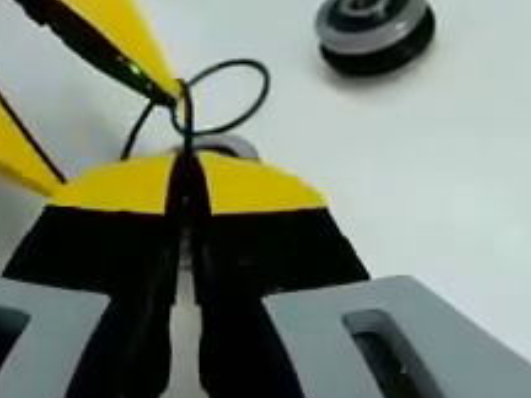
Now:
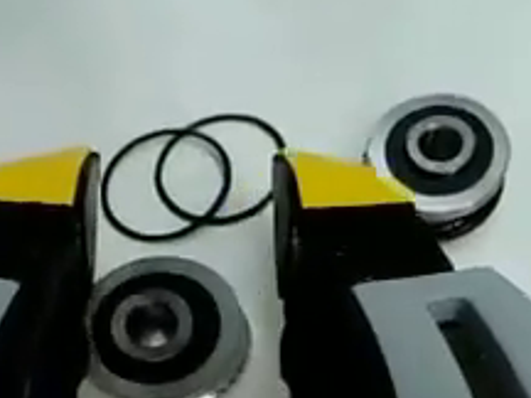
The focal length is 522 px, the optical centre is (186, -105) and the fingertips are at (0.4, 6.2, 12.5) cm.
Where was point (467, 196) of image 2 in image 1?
[396, 22]
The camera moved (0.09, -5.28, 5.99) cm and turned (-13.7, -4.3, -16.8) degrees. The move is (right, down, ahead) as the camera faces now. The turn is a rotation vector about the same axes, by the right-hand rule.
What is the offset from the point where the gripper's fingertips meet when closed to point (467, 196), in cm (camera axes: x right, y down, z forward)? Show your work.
Match in image 1: (396, 22)
Lens distortion: too large to triangulate
Depth ≈ 10.3 cm
Right of the camera ≈ 7.2 cm
Down from the camera ≈ 7.7 cm
Offset = (right, down, depth) − fingertips = (7.2, 7.7, 10.3) − (0.4, 6.2, 12.5) = (6.8, 1.5, -2.2) cm
Is that point where the fingertips would close? no
